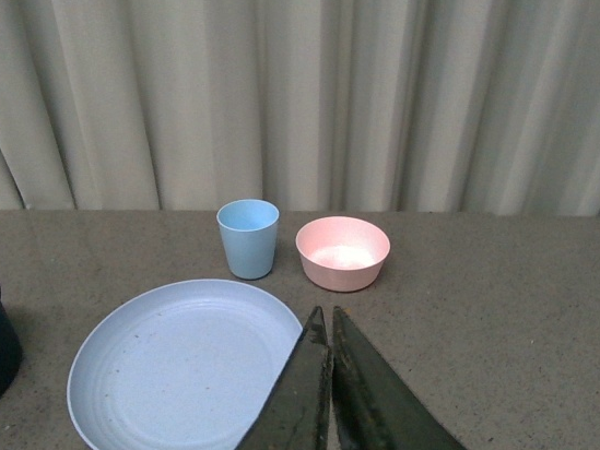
How far back from the lens is the point at x=146, y=415? (Unit: cm)

38.4 cm or so.

Camera distance of the point at x=536, y=225? (Unit: cm)

Maybe 68.9 cm.

The point at x=322, y=58 and the point at x=340, y=141: which one is nearer to the camera?

The point at x=322, y=58 is in front.

Not the pixel distance, the real one: how far is the point at x=314, y=89 from the point at x=411, y=339? (Unit: cm)

Best guess: 35.9 cm.

Estimate how far the point at x=322, y=58 lies from the point at x=146, y=415 in the physical scene. (Unit: cm)

Somewhere around 48.0 cm.

Which lies at a shorter distance from the camera: the point at x=411, y=339 or the point at x=314, y=89?

The point at x=411, y=339 is closest.

